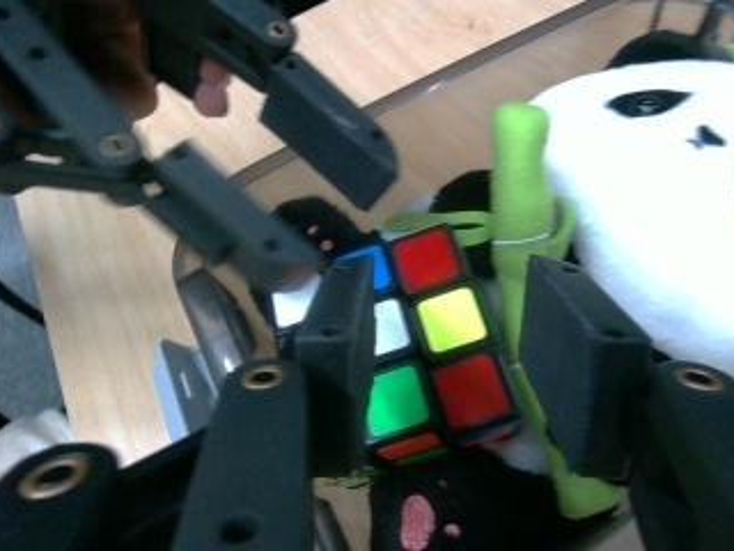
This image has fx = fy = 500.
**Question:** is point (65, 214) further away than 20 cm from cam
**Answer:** yes

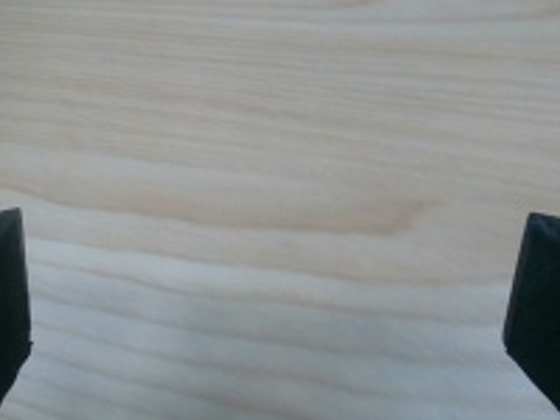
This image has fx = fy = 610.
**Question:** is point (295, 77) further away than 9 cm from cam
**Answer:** yes

